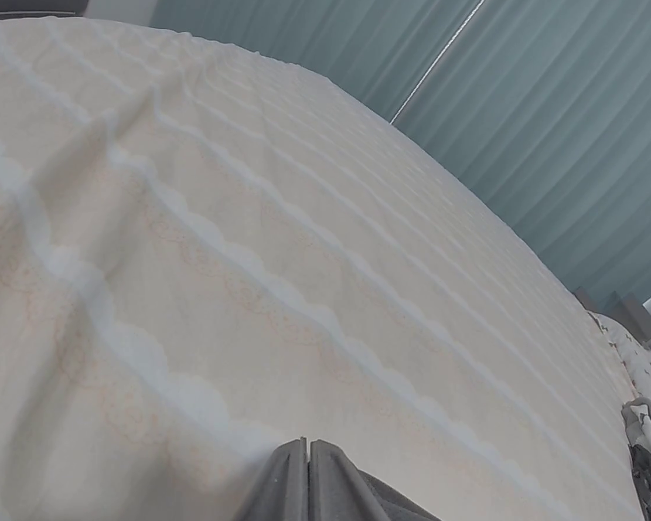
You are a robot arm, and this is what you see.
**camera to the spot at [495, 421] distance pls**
~0.189 m.

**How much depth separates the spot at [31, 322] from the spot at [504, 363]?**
~0.184 m.

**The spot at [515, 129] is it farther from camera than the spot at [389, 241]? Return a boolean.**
True

